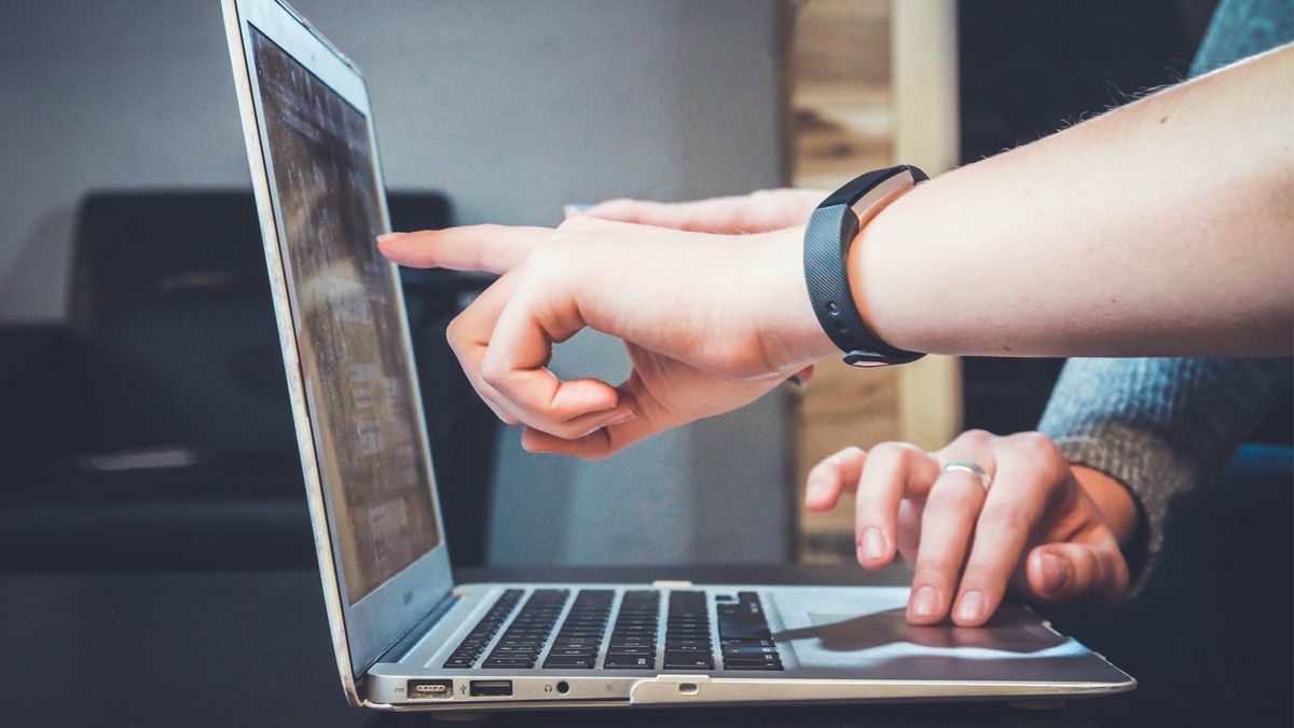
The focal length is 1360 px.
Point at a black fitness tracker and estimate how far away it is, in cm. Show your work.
Position in the image: (836, 269)
Edges: (847, 361), (859, 178)
Span in the image = √((859 − 847)² + (361 − 178)²) = 183 px
True span ≈ 5.5 cm
Depth = focal length × true span ÷ span in the image = 1360 × 5.5 ÷ 183 = 40.9 cm
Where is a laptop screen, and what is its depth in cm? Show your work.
Position in the image: (344, 324)
Edges: (271, 40), (390, 573)
Span in the image = √((390 − 271)² + (573 − 40)²) = 546 px
True span ≈ 18.2 cm
Depth = focal length × true span ÷ span in the image = 1360 × 18.2 ÷ 546 = 45.3 cm
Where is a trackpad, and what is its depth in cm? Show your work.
Position in the image: (923, 636)
Edges: (796, 644), (1062, 642)
Span in the image = √((1062 − 796)² + (644 − 642)²) = 266 px
True span ≈ 8.5 cm
Depth = focal length × true span ÷ span in the image = 1360 × 8.5 ÷ 266 = 43.5 cm
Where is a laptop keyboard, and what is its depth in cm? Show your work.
Position in the image: (622, 636)
Edges: (467, 633), (768, 631)
Span in the image = √((768 − 467)² + (633 − 631)²) = 301 px
True span ≈ 9.5 cm
Depth = focal length × true span ÷ span in the image = 1360 × 9.5 ÷ 301 = 42.9 cm
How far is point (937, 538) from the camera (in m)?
0.458
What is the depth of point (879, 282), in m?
0.400
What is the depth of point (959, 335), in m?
0.393
